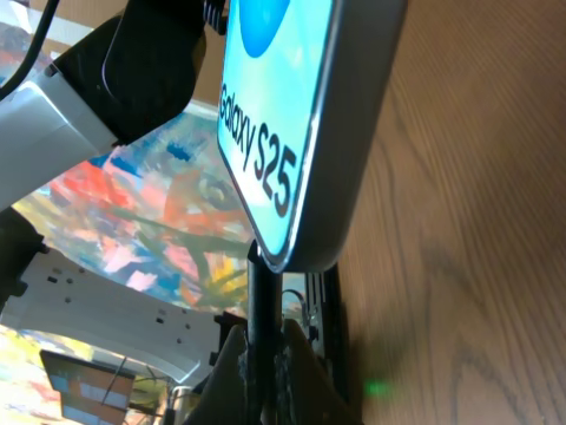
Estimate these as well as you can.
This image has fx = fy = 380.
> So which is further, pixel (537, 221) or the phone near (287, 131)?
pixel (537, 221)
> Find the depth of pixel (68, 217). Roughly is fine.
110 centimeters
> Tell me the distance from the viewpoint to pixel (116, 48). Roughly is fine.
18 centimeters
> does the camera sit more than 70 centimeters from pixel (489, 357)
no
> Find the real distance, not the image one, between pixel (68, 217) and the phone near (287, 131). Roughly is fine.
124 centimeters
